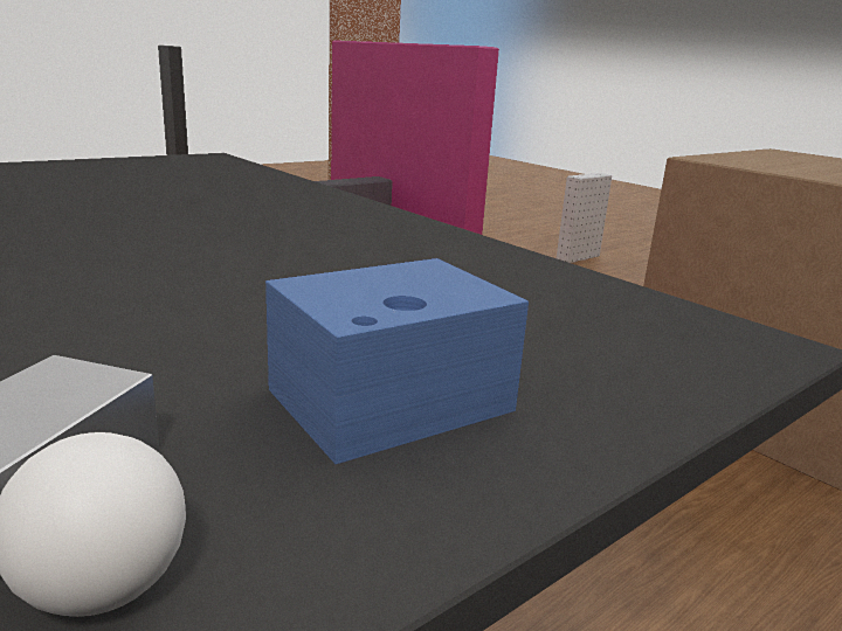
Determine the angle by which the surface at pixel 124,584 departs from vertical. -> 13 deg
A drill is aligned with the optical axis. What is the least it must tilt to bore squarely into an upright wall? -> 21 deg
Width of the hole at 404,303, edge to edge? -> 1in
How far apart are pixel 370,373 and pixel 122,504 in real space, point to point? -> 6in
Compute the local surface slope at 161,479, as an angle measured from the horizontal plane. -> 54 deg
